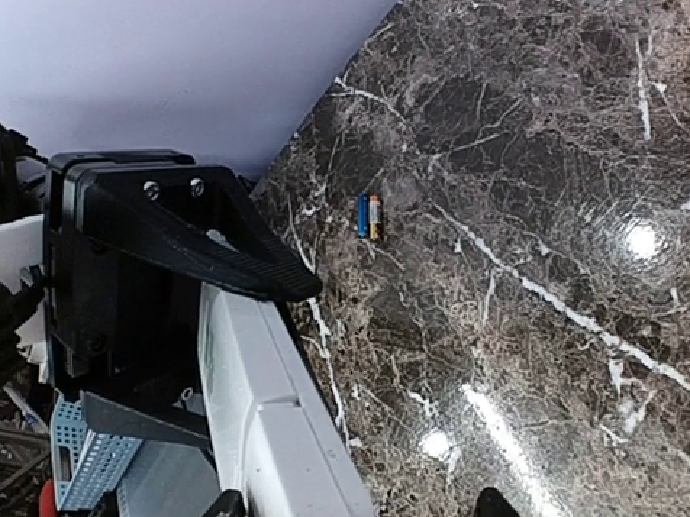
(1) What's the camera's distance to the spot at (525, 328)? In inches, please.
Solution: 11.9 inches, roughly.
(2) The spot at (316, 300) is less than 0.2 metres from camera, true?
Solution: no
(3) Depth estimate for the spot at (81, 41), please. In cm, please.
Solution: Around 46.7 centimetres.
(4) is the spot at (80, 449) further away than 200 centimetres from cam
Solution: no
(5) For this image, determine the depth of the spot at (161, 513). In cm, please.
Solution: Estimated at 56.6 centimetres.
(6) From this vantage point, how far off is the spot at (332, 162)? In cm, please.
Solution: Estimated at 51.5 centimetres.
